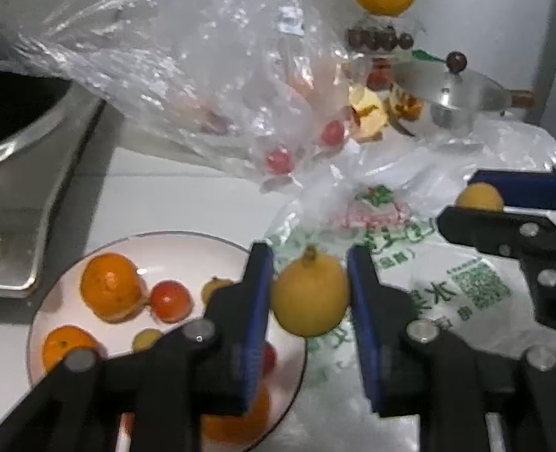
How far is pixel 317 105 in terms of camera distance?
1.274ft

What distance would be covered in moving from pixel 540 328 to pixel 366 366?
0.26 metres

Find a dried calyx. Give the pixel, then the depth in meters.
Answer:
[310,254], 0.114 meters

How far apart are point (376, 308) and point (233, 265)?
194 mm

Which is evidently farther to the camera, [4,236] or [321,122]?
[321,122]

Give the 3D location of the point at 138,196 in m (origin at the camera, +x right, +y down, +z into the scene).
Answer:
(-0.138, -0.026, 0.372)

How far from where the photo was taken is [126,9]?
39.3 centimetres

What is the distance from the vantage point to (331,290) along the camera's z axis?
0.11 metres

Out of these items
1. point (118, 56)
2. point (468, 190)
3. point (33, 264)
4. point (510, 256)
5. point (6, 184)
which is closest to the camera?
point (510, 256)

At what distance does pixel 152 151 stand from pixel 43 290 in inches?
8.41

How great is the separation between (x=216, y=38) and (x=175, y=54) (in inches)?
1.52

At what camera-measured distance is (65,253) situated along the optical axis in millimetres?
309

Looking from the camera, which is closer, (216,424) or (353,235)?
(216,424)

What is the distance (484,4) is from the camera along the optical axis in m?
0.65

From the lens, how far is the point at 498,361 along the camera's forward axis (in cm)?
7.4

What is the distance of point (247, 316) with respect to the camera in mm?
92

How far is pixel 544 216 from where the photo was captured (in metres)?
0.13

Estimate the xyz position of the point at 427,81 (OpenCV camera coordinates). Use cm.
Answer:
(18.5, -17.4, 43.6)
